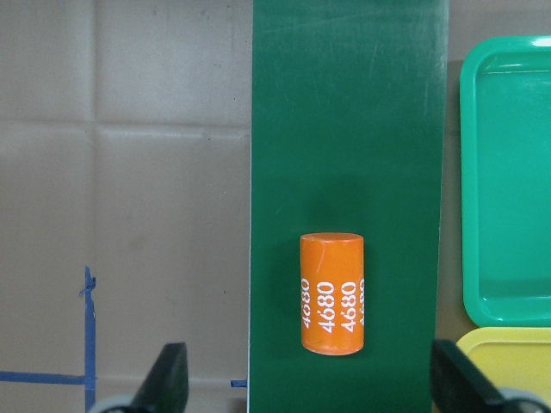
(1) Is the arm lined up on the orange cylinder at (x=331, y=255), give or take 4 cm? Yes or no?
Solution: Yes.
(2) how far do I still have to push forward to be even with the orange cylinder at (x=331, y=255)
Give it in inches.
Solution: Around 4.5 in forward.
